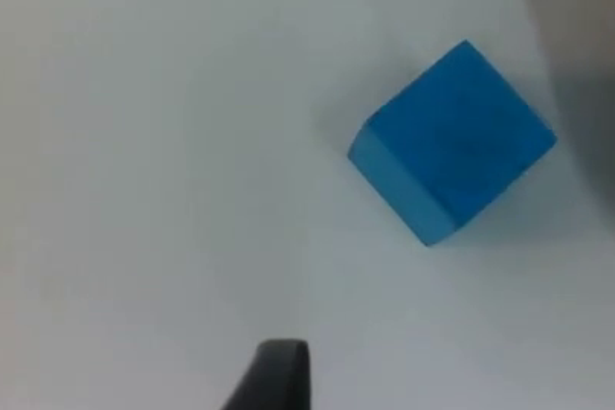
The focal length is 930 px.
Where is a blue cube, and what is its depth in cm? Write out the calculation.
Location: (454, 139)
Edges: (385, 199), (512, 87)
Size in pixels = √((512 - 385)² + (199 - 87)²) = 169 px
True size ≈ 6.3 cm
Distance from the camera = focal length · true size / size in pixels = 930 · 6.3 / 169 = 34.7 cm
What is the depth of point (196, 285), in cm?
34.0
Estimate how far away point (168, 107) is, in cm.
35.7
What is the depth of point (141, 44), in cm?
36.2
